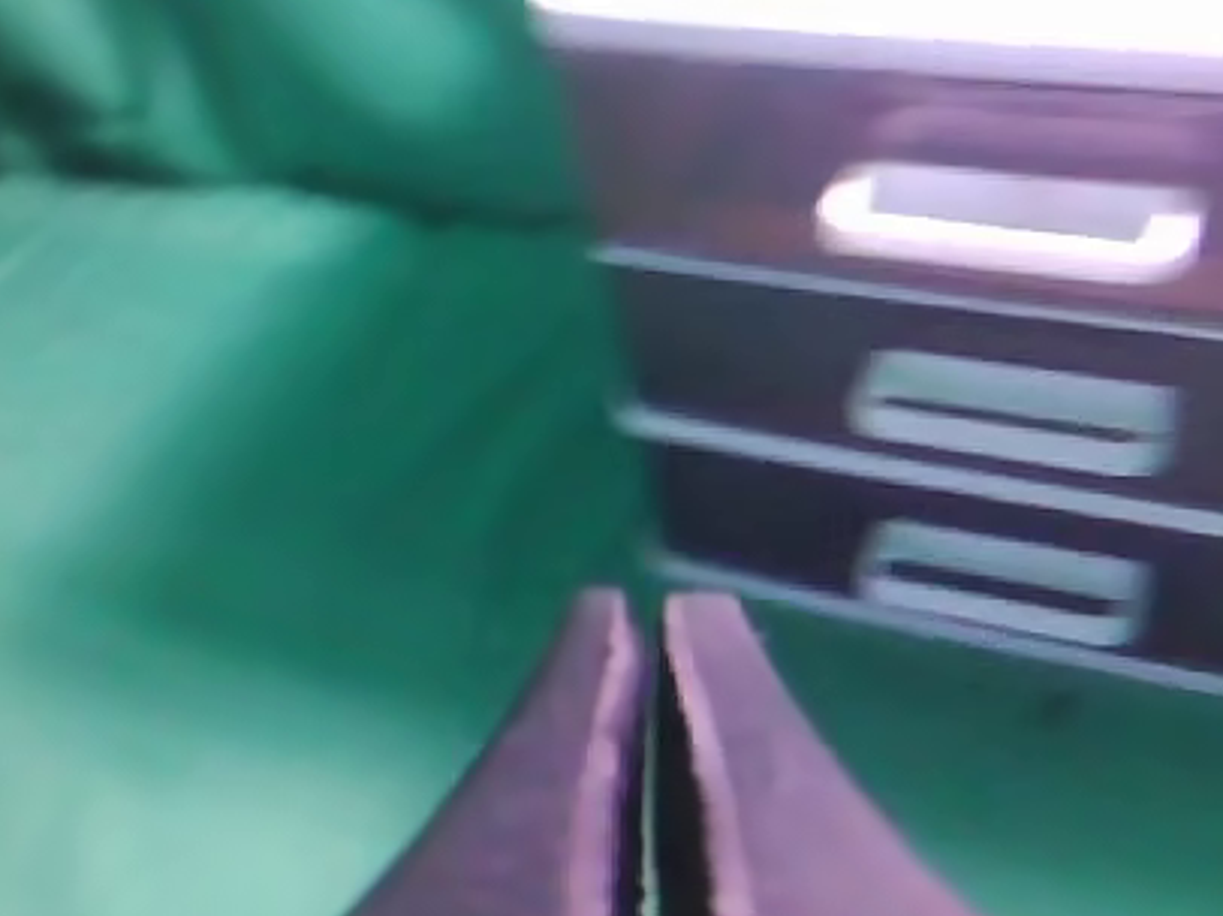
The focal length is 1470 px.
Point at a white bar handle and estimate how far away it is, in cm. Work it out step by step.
Position in the image: (1007, 218)
Opposite edges: (817, 206), (1201, 241)
Size in pixels = √((1201 − 817)² + (241 − 206)²) = 386 px
Actual size ≈ 11.4 cm
Distance = focal length × actual size / size in pixels = 1470 × 11.4 / 386 = 43.4 cm
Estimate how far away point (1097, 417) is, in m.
0.500
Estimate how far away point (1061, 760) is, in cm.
56.5
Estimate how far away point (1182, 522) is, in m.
0.520
